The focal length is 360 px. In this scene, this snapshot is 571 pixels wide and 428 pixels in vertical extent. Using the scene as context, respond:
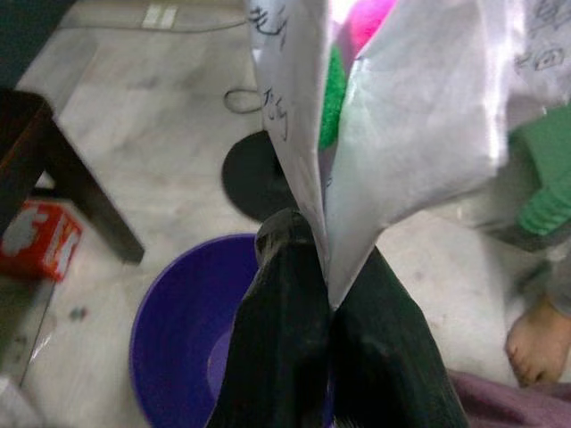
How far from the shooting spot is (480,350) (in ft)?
2.326

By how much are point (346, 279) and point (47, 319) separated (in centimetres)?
83.9

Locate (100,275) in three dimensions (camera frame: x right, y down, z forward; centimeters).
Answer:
(-38.8, 13.2, 76.6)

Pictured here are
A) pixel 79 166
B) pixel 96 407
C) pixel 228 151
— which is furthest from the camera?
pixel 228 151

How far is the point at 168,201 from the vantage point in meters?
0.852

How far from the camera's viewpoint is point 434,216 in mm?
854

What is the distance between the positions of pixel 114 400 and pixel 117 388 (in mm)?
20

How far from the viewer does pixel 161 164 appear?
0.897 m

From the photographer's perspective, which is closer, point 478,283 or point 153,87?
point 478,283

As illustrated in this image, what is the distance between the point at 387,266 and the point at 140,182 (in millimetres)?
886

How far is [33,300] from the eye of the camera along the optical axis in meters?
0.735

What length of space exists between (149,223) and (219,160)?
22.4cm

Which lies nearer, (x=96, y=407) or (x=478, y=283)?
(x=96, y=407)

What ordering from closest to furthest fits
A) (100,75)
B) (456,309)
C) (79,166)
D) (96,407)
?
1. (79,166)
2. (96,407)
3. (456,309)
4. (100,75)

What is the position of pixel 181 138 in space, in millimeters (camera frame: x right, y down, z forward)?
(-266, -188, 936)

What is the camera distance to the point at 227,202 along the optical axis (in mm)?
853

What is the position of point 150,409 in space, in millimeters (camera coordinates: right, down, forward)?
(-143, 210, 387)

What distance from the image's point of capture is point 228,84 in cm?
103.8

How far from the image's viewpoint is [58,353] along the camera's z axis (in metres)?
0.693

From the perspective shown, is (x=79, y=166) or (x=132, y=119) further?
(x=132, y=119)

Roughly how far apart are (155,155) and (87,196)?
369 mm

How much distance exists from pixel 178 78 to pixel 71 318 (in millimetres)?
683

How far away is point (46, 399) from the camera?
65.6cm
